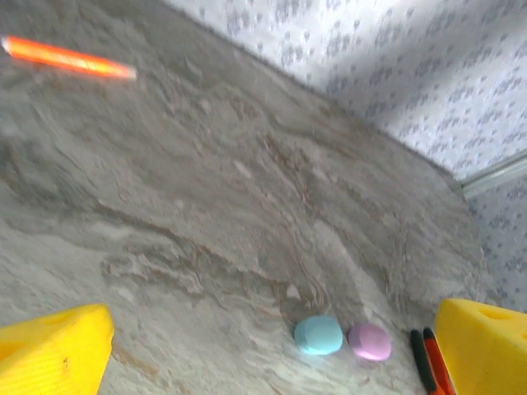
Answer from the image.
> How much reach is still needed along the approach axis to get level with the teal case at [319, 335]? Use cm.
19.7
> left/right + up/down from the gripper axis to the teal case at [319, 335]
Use cm. Count right and up as positive.
+5.6, -23.0
